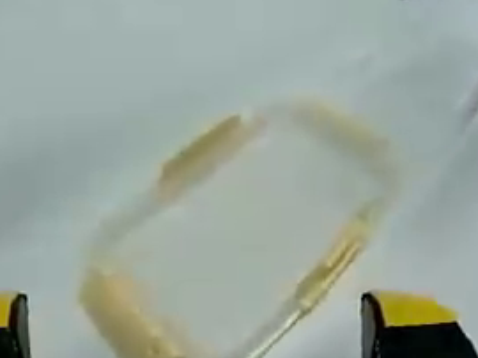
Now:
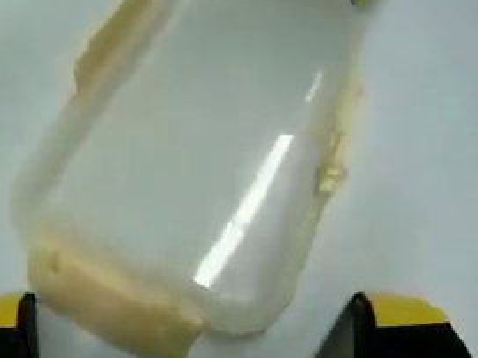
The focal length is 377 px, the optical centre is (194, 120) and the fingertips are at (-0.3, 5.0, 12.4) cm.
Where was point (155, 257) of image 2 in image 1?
[172, 306]
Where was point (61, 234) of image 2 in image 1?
[116, 271]
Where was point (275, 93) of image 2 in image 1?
[306, 225]
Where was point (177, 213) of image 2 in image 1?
[201, 283]
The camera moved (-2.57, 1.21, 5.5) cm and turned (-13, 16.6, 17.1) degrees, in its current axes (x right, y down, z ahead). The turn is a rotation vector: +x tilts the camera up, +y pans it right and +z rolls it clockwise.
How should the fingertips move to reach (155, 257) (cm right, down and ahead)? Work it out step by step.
Same point in image 1: (172, 306)
Lens distortion: too large to triangulate
Depth ≈ 12.7 cm
Right of the camera ≈ -1.4 cm
Down from the camera ≈ 4.9 cm
Offset = (right, down, depth) - fingertips = (-1.4, 4.9, 12.7) - (-0.3, 5.0, 12.4) = (-1.1, -0.1, 0.3) cm
If I closed now, would that point be between the fingertips? yes
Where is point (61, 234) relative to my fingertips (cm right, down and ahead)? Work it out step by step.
Same point in image 1: (116, 271)
Lens distortion: too large to triangulate
Depth ≈ 13.1 cm
Right of the camera ≈ -5.0 cm
Down from the camera ≈ 4.3 cm
Offset = (right, down, depth) - fingertips = (-5.0, 4.3, 13.1) - (-0.3, 5.0, 12.4) = (-4.7, -0.7, 0.7) cm
If I closed now, would that point be between the fingertips? maybe
